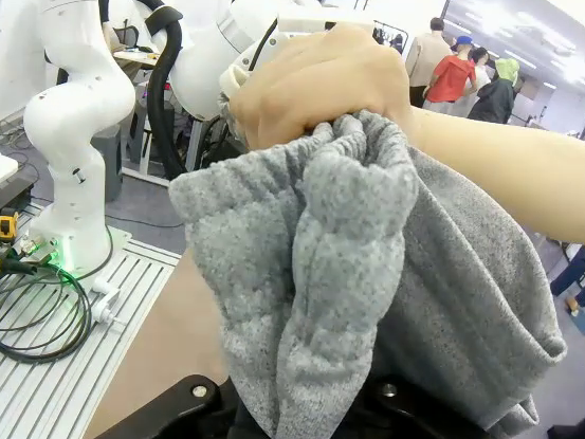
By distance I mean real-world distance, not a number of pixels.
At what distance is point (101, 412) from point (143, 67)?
228.1cm

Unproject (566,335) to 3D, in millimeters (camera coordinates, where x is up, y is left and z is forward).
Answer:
(-879, -2084, 2292)

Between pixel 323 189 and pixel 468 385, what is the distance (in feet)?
0.212

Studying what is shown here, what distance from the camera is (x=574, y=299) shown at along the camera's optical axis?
102.48 inches

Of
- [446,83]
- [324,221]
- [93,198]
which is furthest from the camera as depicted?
[446,83]

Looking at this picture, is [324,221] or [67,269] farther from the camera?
[67,269]

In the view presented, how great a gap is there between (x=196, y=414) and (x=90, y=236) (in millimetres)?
747

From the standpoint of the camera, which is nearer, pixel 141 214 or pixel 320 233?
pixel 320 233

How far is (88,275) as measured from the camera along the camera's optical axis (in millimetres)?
718

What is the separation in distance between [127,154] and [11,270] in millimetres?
2298

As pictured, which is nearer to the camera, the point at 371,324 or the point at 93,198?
the point at 371,324

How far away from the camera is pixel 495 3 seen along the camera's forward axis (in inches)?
159.92

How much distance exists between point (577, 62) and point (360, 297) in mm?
6542

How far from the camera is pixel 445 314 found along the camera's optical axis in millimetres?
89

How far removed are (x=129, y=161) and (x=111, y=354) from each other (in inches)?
92.70

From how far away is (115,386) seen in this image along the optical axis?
414mm

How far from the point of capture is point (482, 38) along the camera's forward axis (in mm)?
5001

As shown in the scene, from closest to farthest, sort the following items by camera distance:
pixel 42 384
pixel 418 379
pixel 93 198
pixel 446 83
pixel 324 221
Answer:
pixel 324 221 → pixel 418 379 → pixel 42 384 → pixel 93 198 → pixel 446 83

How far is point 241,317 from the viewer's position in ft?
0.249

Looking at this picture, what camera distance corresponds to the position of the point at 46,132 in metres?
0.512

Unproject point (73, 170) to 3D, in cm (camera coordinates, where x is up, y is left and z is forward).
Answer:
(8.8, 39.2, 60.6)

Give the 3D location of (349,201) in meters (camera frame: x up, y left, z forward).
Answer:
(0.003, -0.009, 0.062)

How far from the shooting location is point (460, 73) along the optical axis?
3362mm
